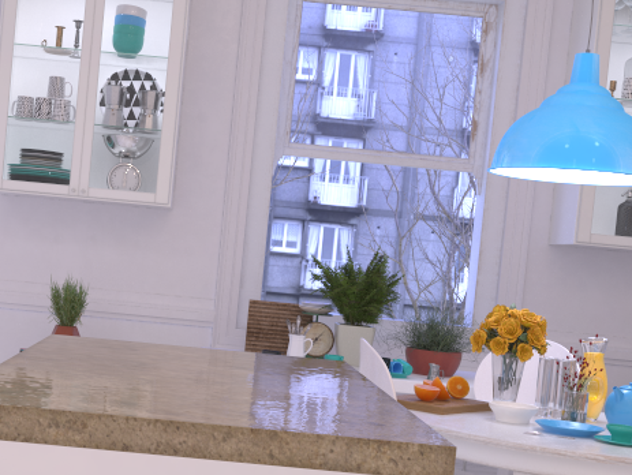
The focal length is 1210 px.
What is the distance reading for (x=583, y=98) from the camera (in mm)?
4005

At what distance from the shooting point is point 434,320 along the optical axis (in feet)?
17.3

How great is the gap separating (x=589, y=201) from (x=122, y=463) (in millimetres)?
4305

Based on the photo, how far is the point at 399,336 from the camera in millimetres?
5314

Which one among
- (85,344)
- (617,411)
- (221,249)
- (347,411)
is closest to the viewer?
(347,411)

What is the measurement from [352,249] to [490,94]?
3.30 meters

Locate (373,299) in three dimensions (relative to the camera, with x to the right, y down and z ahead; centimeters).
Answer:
(24, 27, 525)

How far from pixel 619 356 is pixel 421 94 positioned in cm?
157

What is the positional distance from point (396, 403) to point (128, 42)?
3.69 metres

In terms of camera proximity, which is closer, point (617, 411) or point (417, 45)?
point (617, 411)

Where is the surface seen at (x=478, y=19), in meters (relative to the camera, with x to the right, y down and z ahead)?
(0.78, -1.05, 6.04)

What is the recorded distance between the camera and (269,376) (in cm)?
219

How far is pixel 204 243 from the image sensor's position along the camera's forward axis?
576 centimetres

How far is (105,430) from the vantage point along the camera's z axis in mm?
1491

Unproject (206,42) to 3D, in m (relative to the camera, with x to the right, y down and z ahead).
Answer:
(-0.52, -0.92, 5.77)

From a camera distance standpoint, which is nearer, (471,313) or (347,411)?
(347,411)

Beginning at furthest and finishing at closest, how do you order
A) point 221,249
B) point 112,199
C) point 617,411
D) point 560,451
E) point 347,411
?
point 221,249 → point 112,199 → point 617,411 → point 560,451 → point 347,411

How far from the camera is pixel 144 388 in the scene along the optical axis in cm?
180

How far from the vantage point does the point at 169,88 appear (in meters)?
5.35

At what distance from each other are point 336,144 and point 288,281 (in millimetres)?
3280

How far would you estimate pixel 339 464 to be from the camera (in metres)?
1.52

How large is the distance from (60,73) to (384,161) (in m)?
1.64

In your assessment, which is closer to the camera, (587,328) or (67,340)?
(67,340)
